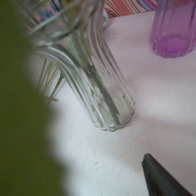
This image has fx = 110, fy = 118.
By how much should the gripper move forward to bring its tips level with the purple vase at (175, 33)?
7.5 in
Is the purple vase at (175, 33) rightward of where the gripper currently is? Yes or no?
yes
